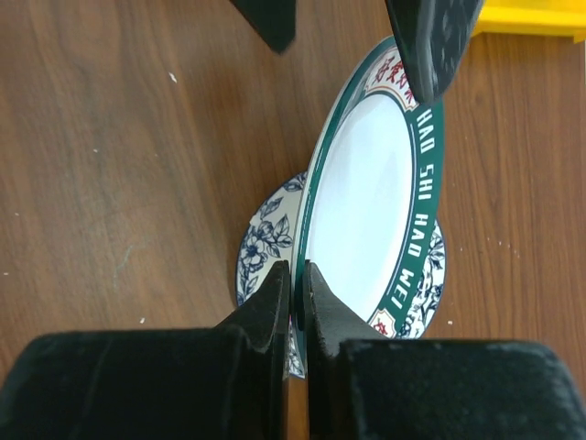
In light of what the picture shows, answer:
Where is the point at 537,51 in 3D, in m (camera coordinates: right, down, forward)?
(0.269, -0.198, 0.405)

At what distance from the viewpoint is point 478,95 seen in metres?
0.389

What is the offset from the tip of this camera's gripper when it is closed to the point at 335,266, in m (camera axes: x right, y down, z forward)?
(0.021, 0.005, 0.054)

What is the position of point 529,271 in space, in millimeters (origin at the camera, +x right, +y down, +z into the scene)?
(281, 57, 437)

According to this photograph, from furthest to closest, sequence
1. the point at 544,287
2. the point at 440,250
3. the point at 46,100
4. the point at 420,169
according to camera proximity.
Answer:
the point at 544,287
the point at 440,250
the point at 46,100
the point at 420,169

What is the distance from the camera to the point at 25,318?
11.51 inches

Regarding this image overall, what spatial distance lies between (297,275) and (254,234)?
190 mm

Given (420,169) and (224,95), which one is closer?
(420,169)

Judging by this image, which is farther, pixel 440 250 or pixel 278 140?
pixel 440 250

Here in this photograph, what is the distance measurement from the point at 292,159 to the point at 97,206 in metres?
0.173

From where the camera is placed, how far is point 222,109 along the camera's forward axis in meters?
0.317

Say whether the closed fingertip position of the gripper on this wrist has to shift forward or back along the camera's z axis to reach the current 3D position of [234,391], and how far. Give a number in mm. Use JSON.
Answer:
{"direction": "back", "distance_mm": 109}

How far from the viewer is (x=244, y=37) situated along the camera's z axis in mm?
315

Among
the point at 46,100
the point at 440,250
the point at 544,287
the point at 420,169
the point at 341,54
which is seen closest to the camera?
the point at 420,169

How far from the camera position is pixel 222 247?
0.330m

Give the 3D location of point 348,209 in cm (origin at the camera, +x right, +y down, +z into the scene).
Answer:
(2.7, -0.9, 20.2)

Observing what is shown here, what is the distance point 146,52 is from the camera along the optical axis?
29.5cm

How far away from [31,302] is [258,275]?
0.187 m

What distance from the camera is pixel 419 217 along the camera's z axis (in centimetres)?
27.3

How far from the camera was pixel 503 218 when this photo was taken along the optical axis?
0.417 meters

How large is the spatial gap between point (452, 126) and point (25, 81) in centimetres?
39.1

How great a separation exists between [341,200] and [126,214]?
20.4 centimetres

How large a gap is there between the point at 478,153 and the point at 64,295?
1.412ft

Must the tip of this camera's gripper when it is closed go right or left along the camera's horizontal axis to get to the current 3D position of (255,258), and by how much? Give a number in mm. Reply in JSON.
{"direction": "left", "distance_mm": 38}

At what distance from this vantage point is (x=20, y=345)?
0.963ft

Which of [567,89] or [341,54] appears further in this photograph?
[567,89]

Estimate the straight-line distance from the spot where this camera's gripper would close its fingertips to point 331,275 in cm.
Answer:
5.8
